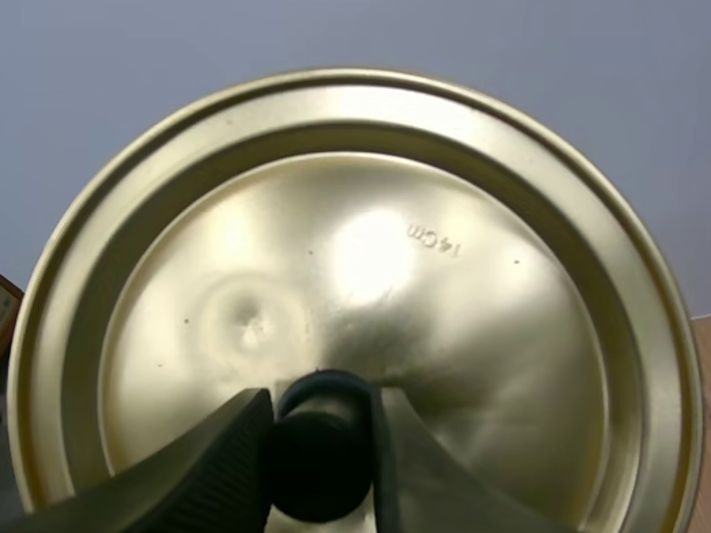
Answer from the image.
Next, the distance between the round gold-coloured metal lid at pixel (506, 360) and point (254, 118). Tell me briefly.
~9.6 cm

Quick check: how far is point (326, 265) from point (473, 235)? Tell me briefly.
It comes to 4.2 cm.

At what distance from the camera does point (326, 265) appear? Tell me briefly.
Maybe 15.0 cm.

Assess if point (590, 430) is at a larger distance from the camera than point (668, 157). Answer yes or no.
No.

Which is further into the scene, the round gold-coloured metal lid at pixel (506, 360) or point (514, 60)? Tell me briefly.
The more distant is point (514, 60).

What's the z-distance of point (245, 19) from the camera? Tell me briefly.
Depth: 30.1 cm.

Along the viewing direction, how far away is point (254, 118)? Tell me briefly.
14.8 cm from the camera.

